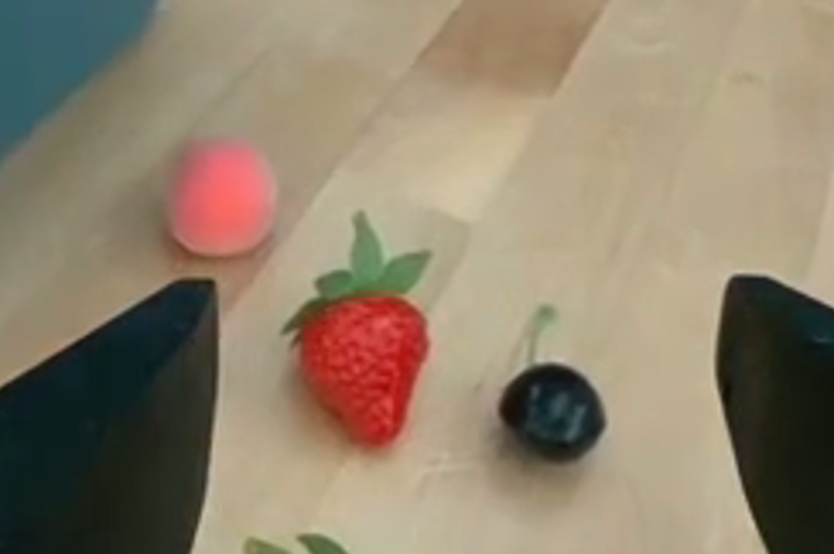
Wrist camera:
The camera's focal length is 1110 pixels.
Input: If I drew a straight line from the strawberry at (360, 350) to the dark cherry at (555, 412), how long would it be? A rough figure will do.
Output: 5 cm
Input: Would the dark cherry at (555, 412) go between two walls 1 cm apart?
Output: no
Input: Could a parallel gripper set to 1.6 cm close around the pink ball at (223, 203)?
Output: no
